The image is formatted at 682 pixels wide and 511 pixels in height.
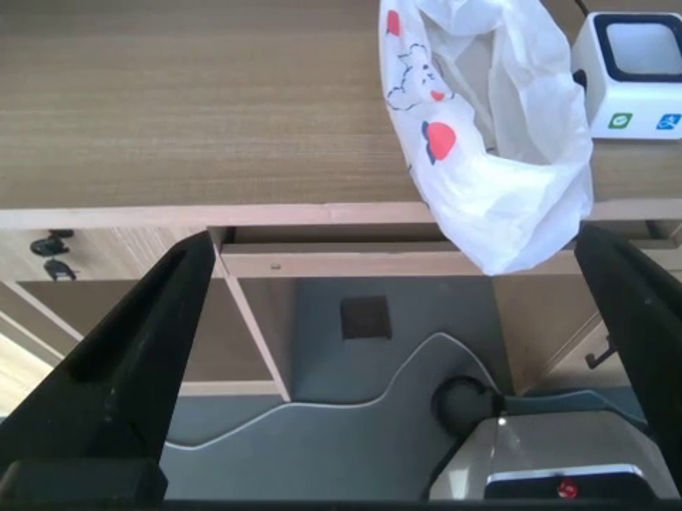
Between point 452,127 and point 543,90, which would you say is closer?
point 452,127

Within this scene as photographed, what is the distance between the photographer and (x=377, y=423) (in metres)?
0.984

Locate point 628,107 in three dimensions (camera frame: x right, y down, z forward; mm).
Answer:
(266, -137, 428)

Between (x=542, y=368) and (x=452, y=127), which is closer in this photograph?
(x=452, y=127)

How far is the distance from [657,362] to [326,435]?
3.138ft

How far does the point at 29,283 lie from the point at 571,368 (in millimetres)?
896

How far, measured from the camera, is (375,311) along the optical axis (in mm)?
1126

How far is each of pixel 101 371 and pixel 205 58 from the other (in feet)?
1.706

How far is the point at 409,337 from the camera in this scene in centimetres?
108.9

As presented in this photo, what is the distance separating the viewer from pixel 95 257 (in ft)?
1.642

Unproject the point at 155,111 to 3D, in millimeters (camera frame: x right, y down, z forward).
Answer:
(-189, -147, 484)

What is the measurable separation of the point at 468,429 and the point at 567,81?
758mm

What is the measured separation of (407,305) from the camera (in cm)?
113.4

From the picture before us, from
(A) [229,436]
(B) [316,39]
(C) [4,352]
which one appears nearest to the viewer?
(B) [316,39]

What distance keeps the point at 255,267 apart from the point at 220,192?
0.425 feet

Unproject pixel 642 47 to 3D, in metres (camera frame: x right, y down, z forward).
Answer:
(0.284, -0.196, 0.436)

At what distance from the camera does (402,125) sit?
0.349 m

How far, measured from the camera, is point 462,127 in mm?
313

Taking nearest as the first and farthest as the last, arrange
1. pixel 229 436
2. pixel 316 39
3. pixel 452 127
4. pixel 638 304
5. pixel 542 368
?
pixel 638 304, pixel 452 127, pixel 316 39, pixel 542 368, pixel 229 436

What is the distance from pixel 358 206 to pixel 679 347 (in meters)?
0.342

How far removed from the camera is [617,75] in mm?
423

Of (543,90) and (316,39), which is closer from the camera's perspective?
(543,90)

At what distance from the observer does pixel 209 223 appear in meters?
0.429
